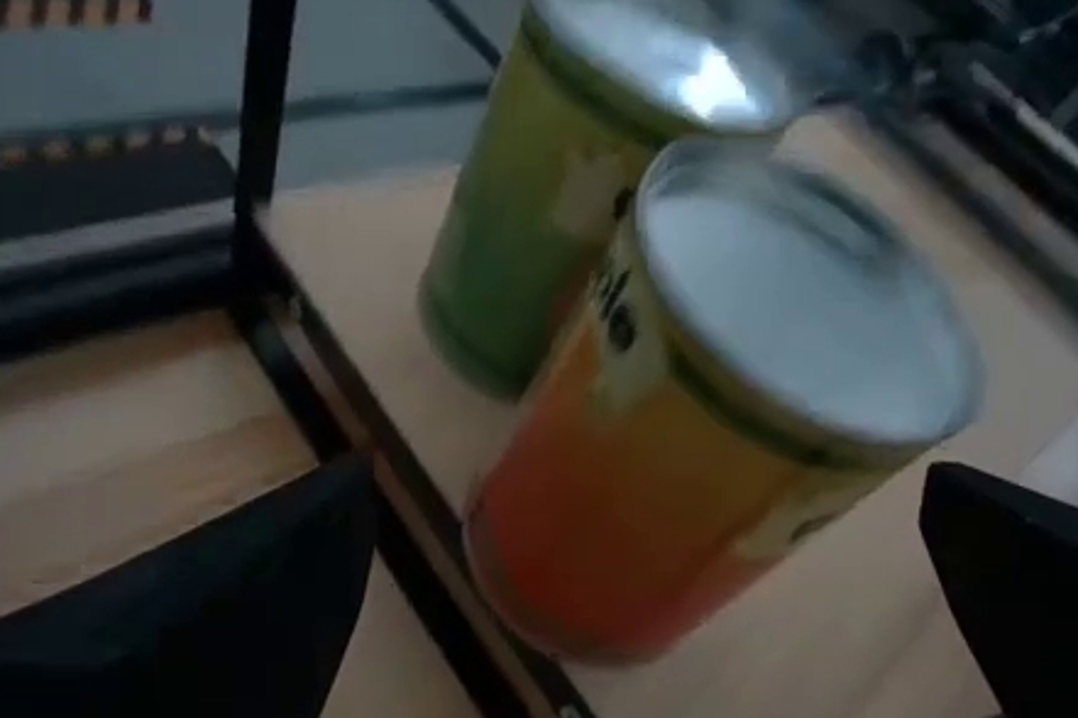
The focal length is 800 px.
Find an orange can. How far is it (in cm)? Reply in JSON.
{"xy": [761, 374], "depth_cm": 12.0}
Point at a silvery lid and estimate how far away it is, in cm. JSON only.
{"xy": [634, 25], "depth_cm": 17.9}
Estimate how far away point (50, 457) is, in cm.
20.6
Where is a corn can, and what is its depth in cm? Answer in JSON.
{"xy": [624, 79], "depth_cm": 15.8}
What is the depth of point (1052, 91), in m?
2.777
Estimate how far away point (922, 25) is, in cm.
318.5
